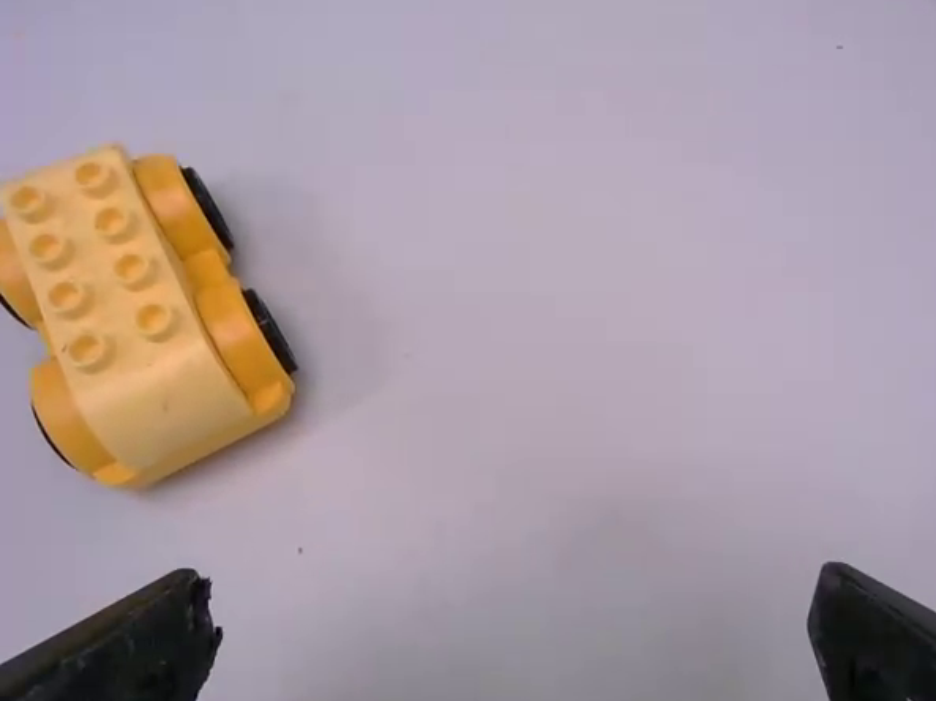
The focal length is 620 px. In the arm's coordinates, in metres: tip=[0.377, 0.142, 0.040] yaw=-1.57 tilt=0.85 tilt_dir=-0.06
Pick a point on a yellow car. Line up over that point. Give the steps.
Yellow car: pixel (134, 313)
Spot straight below the gripper: (493, 616)
Offset right in the image ≈ -0.087 m
Offset up in the image ≈ 0.066 m
Image right, in the arm's axes = (cos(yaw), sin(yaw)) = (cos(-1.57), sin(-1.57)) = (0.001, -1.000)
Image up, in the arm's axes = (-sin(yaw), cos(yaw)) = (1.000, 0.001)
Move = offset right · image right + offset up · image up = -0.087 · (0.001, -1.000) + 0.066 · (1.000, 0.001) = (0.066, 0.087) m
Target = tip + move = (0.377, 0.142) + (0.066, 0.087) = (0.443, 0.229) m
Distance to move = √(0.066² + 0.087²) = 0.109 m
Lined up before the move (within 0.02 m)? 0.109 ≥ 0.02, so no
